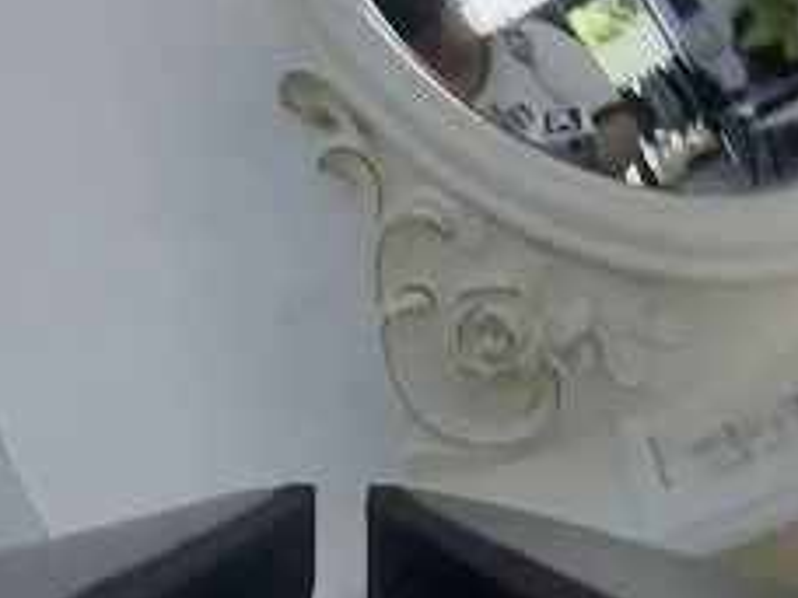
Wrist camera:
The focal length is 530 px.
Query: what is distance of the carved rose near (495, 326) to the camera
Measure in cm. Roughly is fine.
Result: I'd say 32 centimetres.
Query: how wide would u say the carved rose near (495, 326) is
Measure in cm. Roughly is fine.
Result: Looks like 6 centimetres.
